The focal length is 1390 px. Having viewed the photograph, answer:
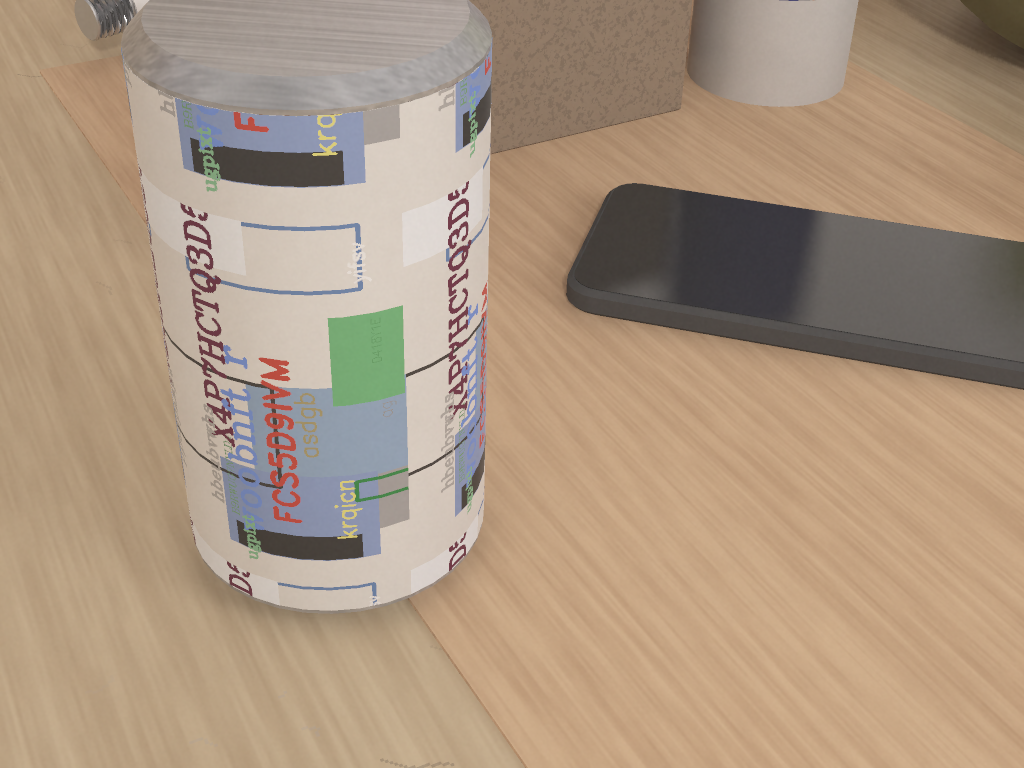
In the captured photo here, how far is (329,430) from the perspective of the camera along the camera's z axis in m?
0.262

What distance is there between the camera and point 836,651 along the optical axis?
291 mm

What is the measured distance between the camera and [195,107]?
8.95 inches

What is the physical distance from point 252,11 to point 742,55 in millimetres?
291

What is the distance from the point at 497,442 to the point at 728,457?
0.057 metres

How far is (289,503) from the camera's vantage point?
10.76 inches

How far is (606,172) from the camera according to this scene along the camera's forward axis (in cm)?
46.4

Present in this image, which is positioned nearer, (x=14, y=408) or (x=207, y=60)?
(x=207, y=60)

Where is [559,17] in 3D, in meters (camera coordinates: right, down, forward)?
(0.016, -0.120, 0.456)

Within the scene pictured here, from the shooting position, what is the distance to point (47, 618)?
0.295 m

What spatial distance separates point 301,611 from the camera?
29.1 cm

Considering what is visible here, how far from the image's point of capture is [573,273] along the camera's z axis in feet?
1.299

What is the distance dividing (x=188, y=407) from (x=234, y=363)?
0.023m

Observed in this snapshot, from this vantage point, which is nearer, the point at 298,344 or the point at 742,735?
the point at 298,344

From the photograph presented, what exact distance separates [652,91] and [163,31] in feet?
0.921

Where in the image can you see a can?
(321,283)

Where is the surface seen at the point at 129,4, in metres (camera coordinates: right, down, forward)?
(-0.144, -0.142, 0.521)
